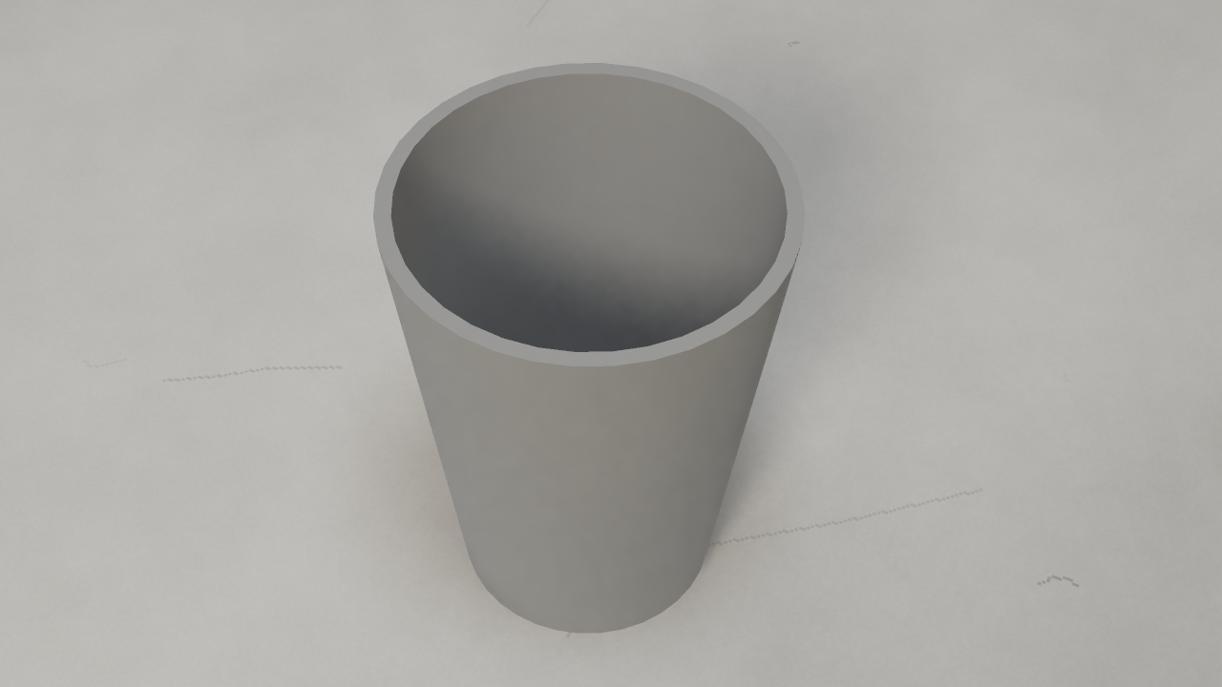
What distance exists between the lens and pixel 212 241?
1.401 ft

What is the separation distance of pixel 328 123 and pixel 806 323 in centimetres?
13.6

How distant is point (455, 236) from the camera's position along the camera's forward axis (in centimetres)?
33.2

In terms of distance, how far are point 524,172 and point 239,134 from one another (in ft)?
0.47

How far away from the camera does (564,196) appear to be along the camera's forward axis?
0.34m

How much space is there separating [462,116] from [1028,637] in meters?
0.15

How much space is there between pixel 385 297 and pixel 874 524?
0.13m

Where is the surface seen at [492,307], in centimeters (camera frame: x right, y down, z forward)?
(-2.4, -0.7, 35.1)

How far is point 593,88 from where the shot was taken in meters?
0.33

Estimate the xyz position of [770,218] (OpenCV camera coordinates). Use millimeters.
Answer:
(28, -22, 312)

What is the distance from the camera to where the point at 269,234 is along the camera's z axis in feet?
1.41

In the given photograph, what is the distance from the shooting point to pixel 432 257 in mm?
326

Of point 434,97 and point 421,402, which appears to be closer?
point 421,402

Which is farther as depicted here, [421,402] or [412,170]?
[421,402]

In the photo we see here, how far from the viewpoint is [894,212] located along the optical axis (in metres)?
0.44

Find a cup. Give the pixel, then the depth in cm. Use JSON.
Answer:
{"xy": [588, 264], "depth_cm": 35.3}

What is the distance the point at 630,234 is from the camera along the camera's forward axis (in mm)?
347

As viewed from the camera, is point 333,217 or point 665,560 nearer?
point 665,560
